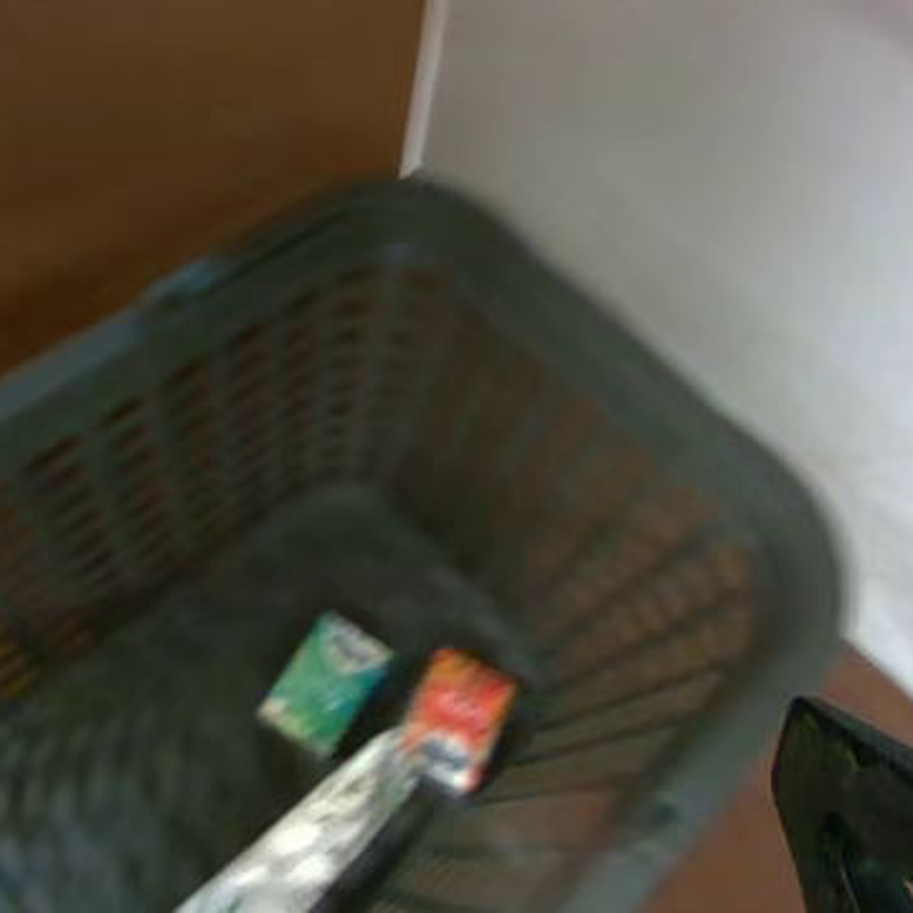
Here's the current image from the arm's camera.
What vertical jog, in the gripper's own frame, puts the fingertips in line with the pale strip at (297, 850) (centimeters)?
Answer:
You'd move 30.7cm down.
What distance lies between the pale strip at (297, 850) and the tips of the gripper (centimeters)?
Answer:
Something like 38.5cm.
